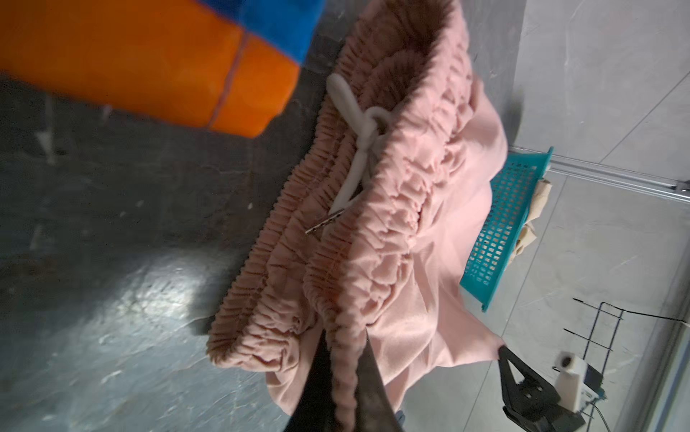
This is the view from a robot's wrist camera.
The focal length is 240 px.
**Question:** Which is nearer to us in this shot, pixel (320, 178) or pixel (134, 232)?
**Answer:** Pixel (134, 232)

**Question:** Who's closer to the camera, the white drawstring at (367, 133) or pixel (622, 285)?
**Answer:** The white drawstring at (367, 133)

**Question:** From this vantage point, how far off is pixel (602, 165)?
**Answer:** About 64.7 cm

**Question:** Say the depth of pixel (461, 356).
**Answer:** About 32.8 cm

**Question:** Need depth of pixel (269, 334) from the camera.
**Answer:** About 9.4 cm

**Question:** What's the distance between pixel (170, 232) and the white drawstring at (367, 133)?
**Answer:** About 7.5 cm

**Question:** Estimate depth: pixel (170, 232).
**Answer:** About 7.6 cm

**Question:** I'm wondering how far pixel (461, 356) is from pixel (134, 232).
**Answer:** About 38.7 cm

